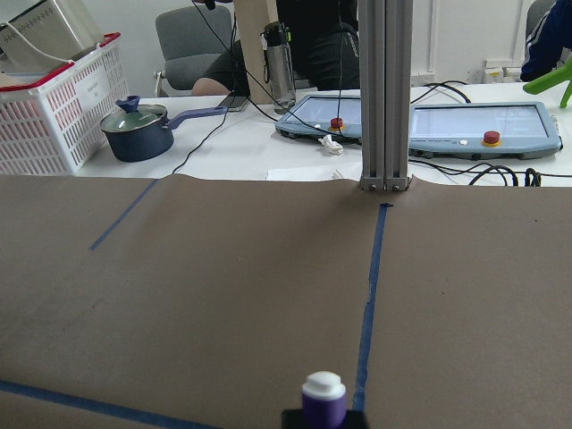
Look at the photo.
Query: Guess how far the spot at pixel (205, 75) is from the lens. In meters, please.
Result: ~1.477 m.
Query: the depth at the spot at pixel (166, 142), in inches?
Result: ~41.9 in.
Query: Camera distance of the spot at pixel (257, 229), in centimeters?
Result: ~57.9 cm.
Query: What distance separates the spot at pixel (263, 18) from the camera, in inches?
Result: ~43.0 in.
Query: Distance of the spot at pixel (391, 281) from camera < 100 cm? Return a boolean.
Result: True
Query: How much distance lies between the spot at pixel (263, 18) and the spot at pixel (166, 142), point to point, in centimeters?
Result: ~41.6 cm.
